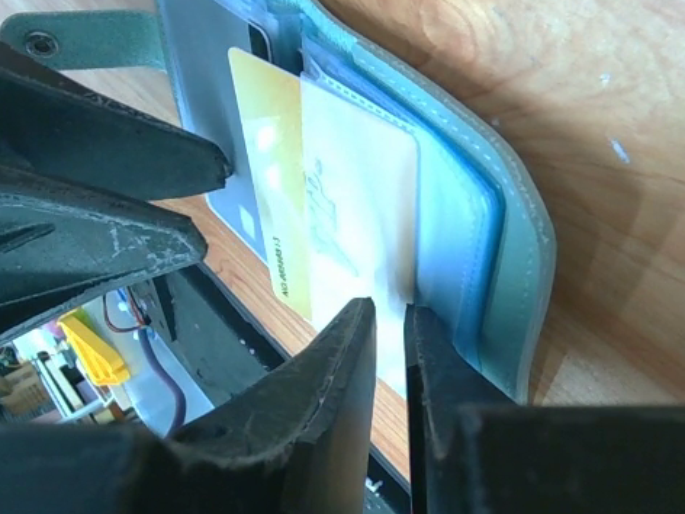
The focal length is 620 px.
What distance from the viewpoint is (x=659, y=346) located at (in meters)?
0.100

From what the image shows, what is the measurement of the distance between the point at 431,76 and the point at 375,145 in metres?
0.017

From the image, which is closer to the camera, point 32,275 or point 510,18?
point 510,18

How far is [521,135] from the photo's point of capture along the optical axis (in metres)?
0.105

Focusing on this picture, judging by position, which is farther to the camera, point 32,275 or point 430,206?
point 32,275

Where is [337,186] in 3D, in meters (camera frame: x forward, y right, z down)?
(0.140, -0.001, -0.016)

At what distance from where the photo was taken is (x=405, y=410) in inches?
7.74

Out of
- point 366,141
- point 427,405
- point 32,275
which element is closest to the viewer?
point 427,405

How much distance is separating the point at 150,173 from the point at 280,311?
79 mm

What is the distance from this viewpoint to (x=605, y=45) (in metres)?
0.084

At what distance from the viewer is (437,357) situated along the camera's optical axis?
0.104m

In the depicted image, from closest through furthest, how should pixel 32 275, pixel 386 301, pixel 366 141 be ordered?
pixel 366 141
pixel 386 301
pixel 32 275

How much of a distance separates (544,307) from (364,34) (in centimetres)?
6.6

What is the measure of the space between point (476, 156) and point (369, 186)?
0.030m

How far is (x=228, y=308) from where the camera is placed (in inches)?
12.98

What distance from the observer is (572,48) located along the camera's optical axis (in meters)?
0.088

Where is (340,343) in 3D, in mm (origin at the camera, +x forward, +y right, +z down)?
(113, 0, 15)

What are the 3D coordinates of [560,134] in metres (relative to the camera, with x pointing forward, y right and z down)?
(0.097, 0.036, -0.020)

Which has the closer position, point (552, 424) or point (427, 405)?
point (552, 424)

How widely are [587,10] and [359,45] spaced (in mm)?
49

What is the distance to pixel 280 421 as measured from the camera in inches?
3.13

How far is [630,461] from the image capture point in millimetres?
31

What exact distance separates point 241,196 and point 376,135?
0.089 meters
